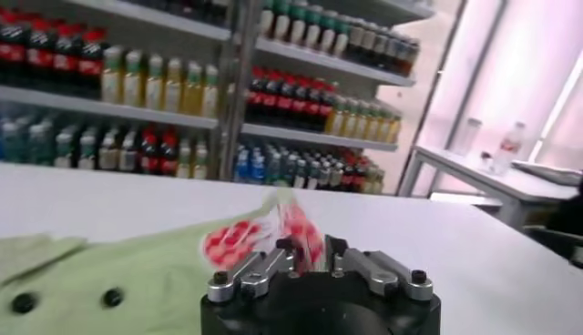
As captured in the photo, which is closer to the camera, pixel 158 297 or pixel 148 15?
pixel 158 297

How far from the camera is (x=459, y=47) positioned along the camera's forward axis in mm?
2281

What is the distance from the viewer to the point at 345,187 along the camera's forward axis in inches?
64.70

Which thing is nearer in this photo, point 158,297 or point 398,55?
point 158,297

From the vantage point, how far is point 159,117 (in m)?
1.190

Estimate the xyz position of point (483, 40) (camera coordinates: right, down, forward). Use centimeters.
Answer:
(150.5, -103.5, 233.7)

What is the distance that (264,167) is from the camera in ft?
4.765

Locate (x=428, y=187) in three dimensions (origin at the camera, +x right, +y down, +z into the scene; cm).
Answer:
(125.2, 14.3, 273.8)

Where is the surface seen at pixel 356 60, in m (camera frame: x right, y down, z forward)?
(0.320, -0.551, 1.479)

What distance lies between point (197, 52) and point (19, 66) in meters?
0.689

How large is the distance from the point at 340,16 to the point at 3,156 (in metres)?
1.444

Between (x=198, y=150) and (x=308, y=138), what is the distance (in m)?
0.517

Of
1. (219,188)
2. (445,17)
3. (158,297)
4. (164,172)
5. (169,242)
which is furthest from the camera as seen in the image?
(445,17)

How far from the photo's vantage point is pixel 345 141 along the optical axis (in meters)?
1.514

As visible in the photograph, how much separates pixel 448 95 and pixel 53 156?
260.3 centimetres

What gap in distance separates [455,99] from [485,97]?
1.017ft

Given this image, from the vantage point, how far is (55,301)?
0.234 meters

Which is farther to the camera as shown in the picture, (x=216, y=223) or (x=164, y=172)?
(x=164, y=172)

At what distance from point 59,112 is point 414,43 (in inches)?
66.57

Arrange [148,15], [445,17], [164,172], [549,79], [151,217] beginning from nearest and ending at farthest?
[151,217], [148,15], [164,172], [445,17], [549,79]

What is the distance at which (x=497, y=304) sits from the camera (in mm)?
381

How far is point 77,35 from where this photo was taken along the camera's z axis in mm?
1065

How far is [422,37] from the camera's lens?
1625mm
